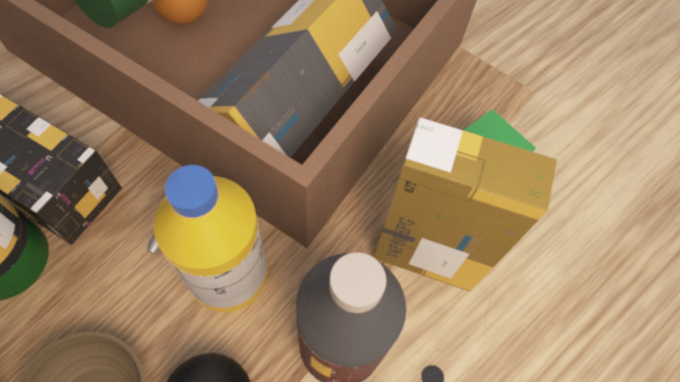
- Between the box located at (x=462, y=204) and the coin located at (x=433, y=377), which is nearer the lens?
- the box
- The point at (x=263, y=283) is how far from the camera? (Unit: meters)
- roughly 0.450 meters
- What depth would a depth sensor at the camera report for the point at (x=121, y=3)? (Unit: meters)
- roughly 0.450 meters
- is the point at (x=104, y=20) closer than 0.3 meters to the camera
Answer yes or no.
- no
